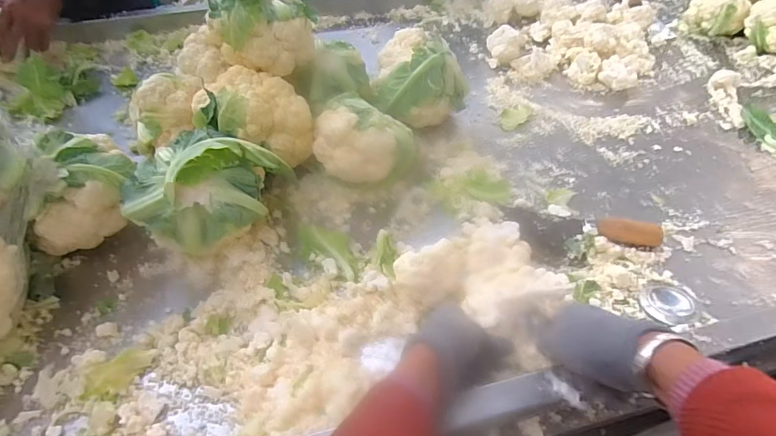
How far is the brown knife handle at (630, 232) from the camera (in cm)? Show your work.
Endpoints: (596, 226), (663, 238)
Physical size ~ 9.6 cm
Size in the image = sqrt((663 - 596)**2 + (238 - 226)**2) = 68 px
Focal length ~ 460 px
Depth = focal length * physical size / size in the image = 460 * 9.6 / 68 = 64.9 cm
